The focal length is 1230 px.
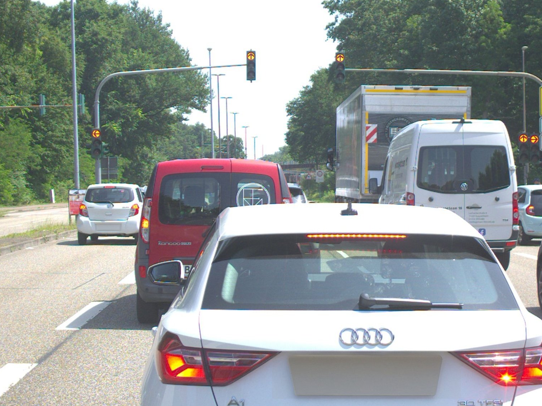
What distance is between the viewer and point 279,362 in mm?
4447

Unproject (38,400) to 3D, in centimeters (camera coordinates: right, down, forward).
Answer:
(-163, 138, 861)

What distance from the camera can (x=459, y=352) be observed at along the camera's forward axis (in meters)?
4.45

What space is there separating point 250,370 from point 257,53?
141 feet

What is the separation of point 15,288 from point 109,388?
8996 mm

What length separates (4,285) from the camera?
1806 centimetres

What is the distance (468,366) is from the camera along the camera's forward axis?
4.50 metres

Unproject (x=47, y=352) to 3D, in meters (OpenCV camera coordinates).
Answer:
(-2.01, 1.33, 11.03)

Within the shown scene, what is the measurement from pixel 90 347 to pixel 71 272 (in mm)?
9553

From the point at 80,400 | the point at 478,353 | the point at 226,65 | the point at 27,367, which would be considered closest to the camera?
the point at 478,353

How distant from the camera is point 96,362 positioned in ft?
34.0

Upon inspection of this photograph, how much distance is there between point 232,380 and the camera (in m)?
4.52

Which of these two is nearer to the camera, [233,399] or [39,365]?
[233,399]

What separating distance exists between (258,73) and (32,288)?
3033 centimetres

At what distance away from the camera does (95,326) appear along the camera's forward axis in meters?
13.1

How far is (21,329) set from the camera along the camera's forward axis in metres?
12.7

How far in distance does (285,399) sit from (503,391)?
2.63 ft

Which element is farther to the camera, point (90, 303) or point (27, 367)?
point (90, 303)

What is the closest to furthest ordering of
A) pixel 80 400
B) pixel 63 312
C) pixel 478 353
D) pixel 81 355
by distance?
pixel 478 353 → pixel 80 400 → pixel 81 355 → pixel 63 312

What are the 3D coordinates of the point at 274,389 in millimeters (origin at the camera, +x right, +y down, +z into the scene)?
(14, 674, 4467)

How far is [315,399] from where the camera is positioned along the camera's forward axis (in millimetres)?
4531

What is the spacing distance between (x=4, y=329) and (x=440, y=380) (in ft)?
28.9

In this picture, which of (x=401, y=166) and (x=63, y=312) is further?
(x=401, y=166)
